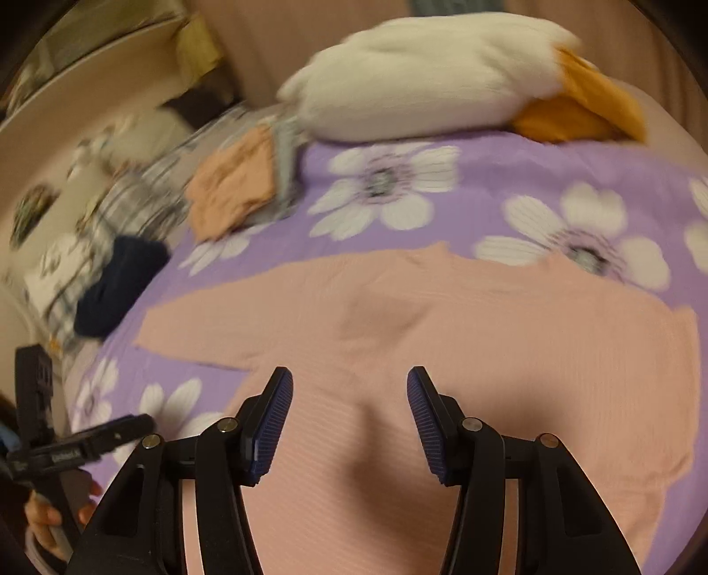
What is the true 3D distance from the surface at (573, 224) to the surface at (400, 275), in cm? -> 22.3 cm
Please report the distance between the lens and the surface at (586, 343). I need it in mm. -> 158 mm
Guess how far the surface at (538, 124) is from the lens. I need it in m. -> 0.240 m
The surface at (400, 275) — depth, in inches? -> 10.7 in
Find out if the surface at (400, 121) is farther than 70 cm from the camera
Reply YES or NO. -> NO
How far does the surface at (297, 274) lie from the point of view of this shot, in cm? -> 33.0 cm
